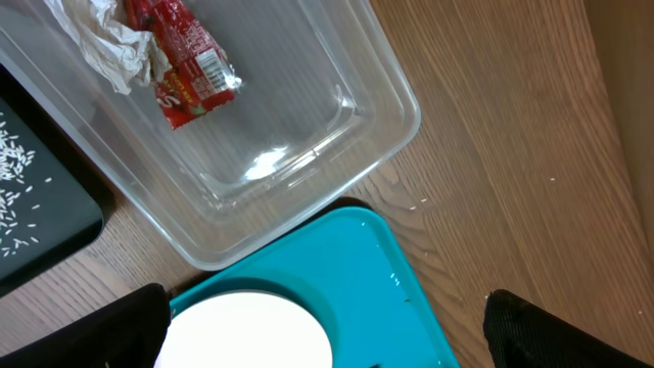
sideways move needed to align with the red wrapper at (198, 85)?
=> 10.4 cm left
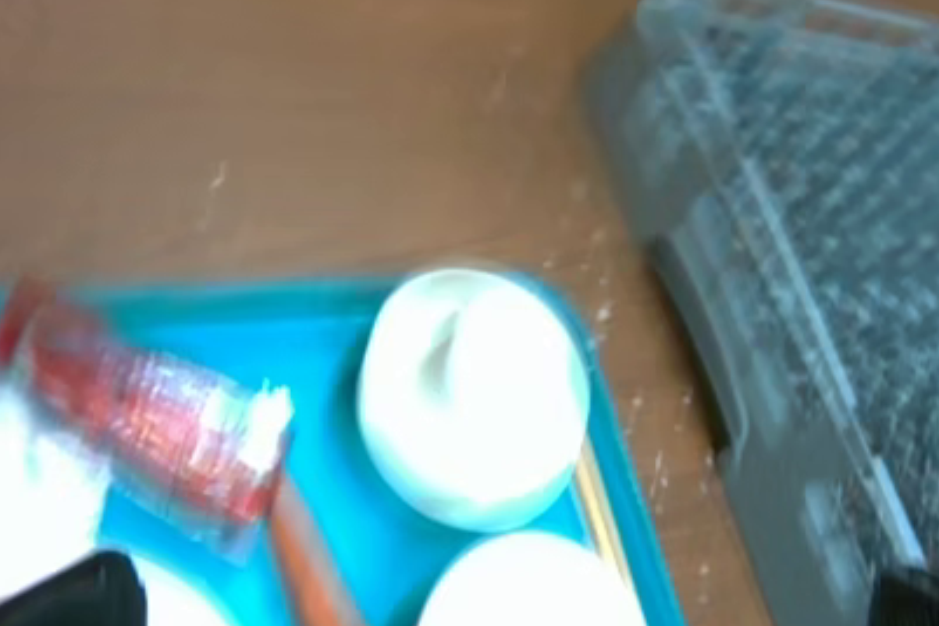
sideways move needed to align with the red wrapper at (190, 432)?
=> 14.2 cm left
